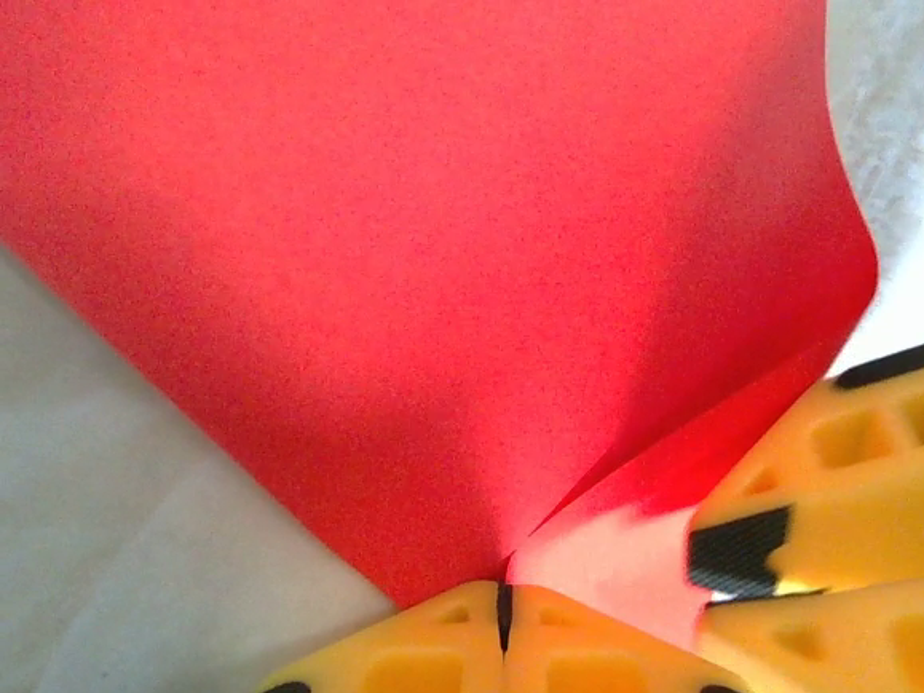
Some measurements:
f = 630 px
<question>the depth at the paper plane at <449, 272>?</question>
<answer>6.7 cm</answer>
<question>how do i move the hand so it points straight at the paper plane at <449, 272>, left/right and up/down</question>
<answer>0.6 cm to the left / 5.4 cm up</answer>
